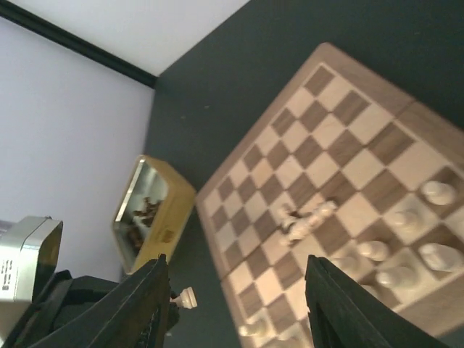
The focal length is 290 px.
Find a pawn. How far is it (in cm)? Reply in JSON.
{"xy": [440, 193], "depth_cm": 19.9}
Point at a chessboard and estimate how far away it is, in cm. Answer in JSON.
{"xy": [342, 137], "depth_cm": 28.1}
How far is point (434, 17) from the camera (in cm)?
26.7
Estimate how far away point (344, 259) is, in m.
0.25
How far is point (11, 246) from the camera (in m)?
0.16
